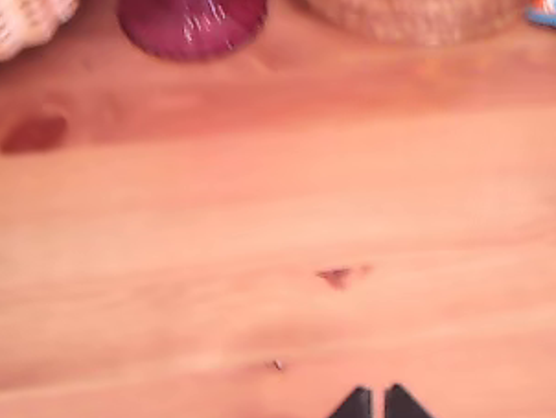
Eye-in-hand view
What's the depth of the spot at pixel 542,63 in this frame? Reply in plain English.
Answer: Maybe 51.4 cm.
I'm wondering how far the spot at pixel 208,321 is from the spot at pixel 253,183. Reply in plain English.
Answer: roughly 9.2 cm
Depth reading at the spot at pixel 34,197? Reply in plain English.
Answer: Depth: 47.3 cm.
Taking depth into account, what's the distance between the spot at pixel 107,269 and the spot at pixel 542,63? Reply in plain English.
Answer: That's roughly 29.1 cm.
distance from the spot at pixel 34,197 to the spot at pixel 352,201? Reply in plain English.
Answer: About 17.6 cm, straight-line.
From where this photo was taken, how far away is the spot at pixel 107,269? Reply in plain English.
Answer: 43.6 cm from the camera.
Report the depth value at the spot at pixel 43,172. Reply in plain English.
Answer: Somewhere near 48.5 cm.
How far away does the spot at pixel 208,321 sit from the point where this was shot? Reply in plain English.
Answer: It's roughly 41.0 cm from the lens.
